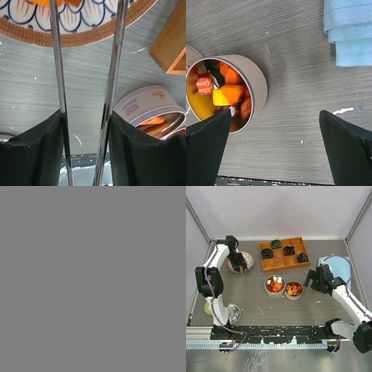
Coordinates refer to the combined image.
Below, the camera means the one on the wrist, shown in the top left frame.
Depth to the flower-patterned plate seen at column 68, row 23, please. (in millimeters) Answer: 152
am i left of the flower-patterned plate seen at column 68, row 23
True or false? Answer: False
